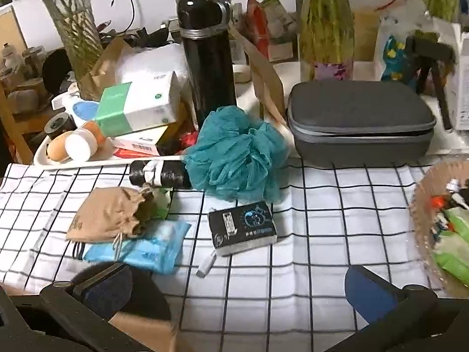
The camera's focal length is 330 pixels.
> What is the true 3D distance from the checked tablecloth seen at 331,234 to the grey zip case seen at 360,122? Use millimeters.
About 147 millimeters, straight-line.
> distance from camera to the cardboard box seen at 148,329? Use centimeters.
I'd estimate 16.5 centimeters.
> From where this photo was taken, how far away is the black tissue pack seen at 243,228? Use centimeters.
The camera is 36.9 centimeters from the black tissue pack seen at 243,228.
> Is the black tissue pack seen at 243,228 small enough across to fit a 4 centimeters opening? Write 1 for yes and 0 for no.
0
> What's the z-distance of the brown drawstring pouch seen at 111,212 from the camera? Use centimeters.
It's about 39.1 centimeters away.
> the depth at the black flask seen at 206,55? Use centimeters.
I'd say 40.2 centimeters.
